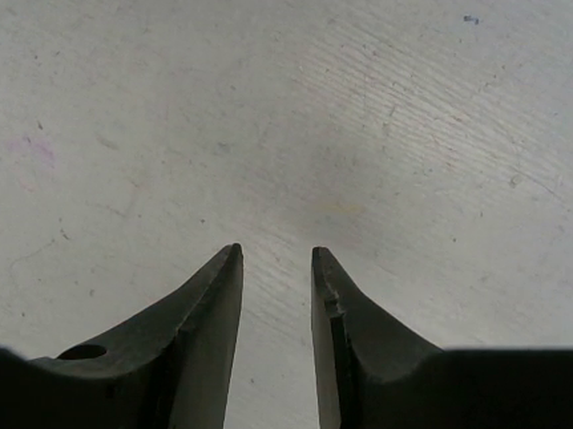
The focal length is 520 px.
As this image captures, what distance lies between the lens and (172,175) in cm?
26.1

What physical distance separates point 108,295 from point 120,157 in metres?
0.07

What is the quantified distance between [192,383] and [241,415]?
0.21 metres

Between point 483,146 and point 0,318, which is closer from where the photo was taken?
point 483,146

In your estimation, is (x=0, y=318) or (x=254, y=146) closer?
(x=254, y=146)

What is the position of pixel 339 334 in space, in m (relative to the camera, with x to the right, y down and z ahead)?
(0.009, 0.020, 0.087)

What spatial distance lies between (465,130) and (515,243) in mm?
59

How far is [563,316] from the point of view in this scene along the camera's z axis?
248 mm

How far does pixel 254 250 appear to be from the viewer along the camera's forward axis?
0.26 m

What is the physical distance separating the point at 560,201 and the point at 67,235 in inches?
9.66

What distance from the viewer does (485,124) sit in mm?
240

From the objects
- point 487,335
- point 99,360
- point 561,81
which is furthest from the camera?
point 487,335

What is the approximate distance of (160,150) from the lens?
0.854 ft

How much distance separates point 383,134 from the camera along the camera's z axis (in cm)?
24.6

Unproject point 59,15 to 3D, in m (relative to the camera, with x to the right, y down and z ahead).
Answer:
(-0.113, -0.099, 0.256)

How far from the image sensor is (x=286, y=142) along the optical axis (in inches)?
9.93

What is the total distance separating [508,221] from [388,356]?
19.2 cm

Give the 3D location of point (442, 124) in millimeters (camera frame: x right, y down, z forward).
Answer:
(73, -43, 242)

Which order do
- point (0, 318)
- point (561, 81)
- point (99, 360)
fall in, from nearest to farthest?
point (99, 360), point (561, 81), point (0, 318)

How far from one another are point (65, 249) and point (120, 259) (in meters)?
0.03

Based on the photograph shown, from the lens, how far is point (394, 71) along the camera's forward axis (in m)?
0.24

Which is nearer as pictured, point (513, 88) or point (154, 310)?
point (154, 310)

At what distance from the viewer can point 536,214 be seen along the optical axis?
0.796 ft
